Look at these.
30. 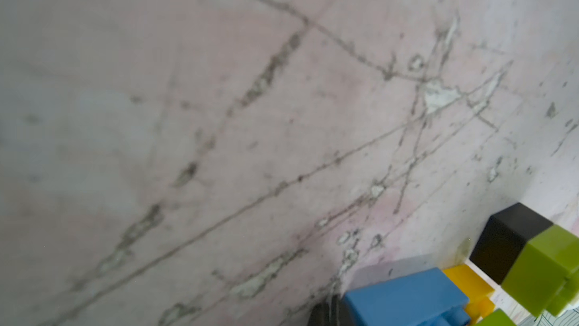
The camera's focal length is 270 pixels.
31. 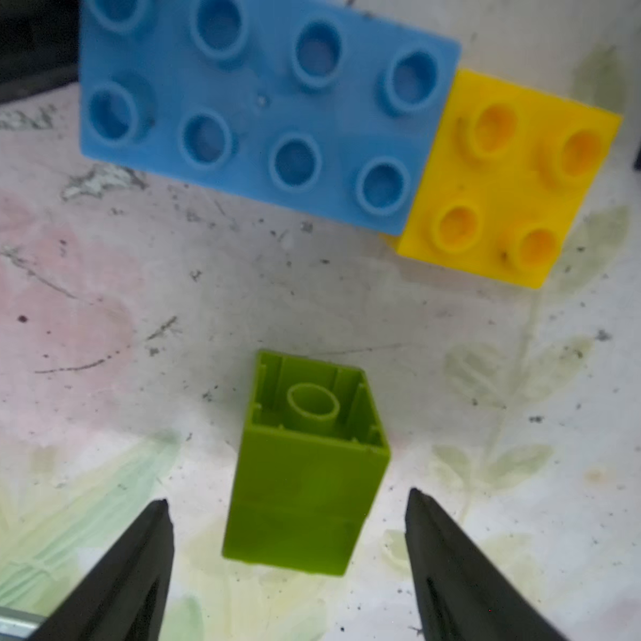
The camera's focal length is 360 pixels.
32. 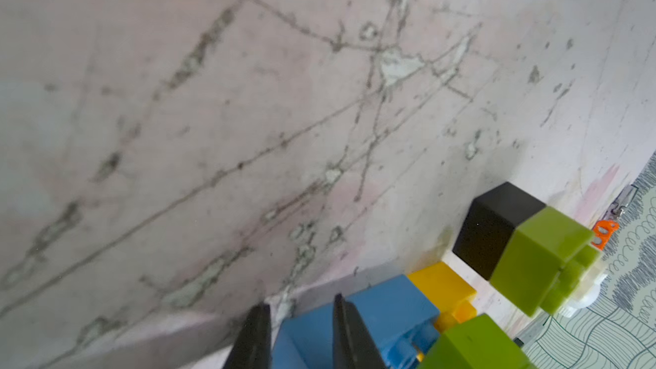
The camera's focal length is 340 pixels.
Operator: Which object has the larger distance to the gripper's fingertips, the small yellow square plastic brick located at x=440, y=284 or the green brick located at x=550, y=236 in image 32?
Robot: green brick
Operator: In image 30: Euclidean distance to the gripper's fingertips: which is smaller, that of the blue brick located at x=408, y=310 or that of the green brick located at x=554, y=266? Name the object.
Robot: blue brick
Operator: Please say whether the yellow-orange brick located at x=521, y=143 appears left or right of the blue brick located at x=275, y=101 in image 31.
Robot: right
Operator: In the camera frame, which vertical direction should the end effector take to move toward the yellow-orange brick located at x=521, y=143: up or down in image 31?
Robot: up
